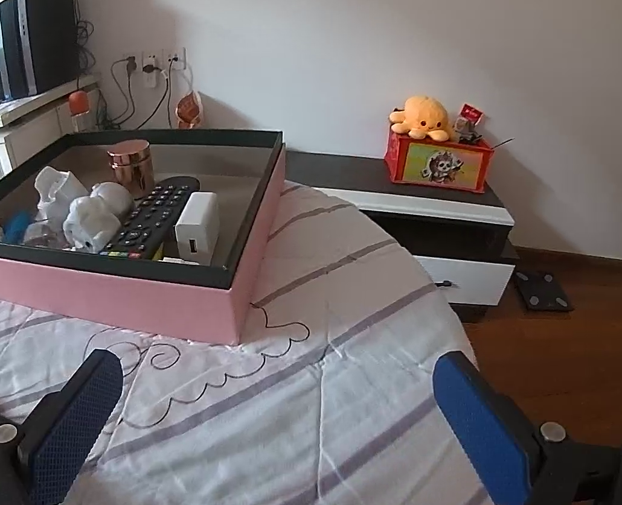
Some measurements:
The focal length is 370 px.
Q: Depth estimate for the low cabinet @ (x=432, y=210), please.
A) 102.4 centimeters
B) 187.1 centimeters
A: A
Q: Depth estimate for the box @ (x=100, y=284), please.
A) 13.8 centimeters
B) 9.5 centimeters
C) 20.0 centimeters
A: C
Q: Between the spot at (x=71, y=320) and the wooden floor @ (x=583, y=348), which is nearer the lens?
A) the spot at (x=71, y=320)
B) the wooden floor @ (x=583, y=348)
A: A
Q: Camera-to-spot at (x=587, y=195) range?
A) 131.2 centimeters
B) 248.1 centimeters
A: A
Q: Which of the spot at (x=265, y=446) or the spot at (x=429, y=235) is the shorter distance from the camera?
A) the spot at (x=265, y=446)
B) the spot at (x=429, y=235)
A: A
Q: Report the point-to-point distance between the box @ (x=100, y=284) and the low cabinet @ (x=432, y=210).
A) 152.2 centimeters
B) 96.1 centimeters
C) 60.7 centimeters
D) 240.9 centimeters
A: B
Q: Please tell me the depth of the spot at (x=429, y=55) as seen from the camera.
A) 108.7 centimeters
B) 178.8 centimeters
A: A
Q: Depth estimate for the spot at (x=472, y=298), please.
A) 257.5 centimeters
B) 563.7 centimeters
C) 117.6 centimeters
A: C
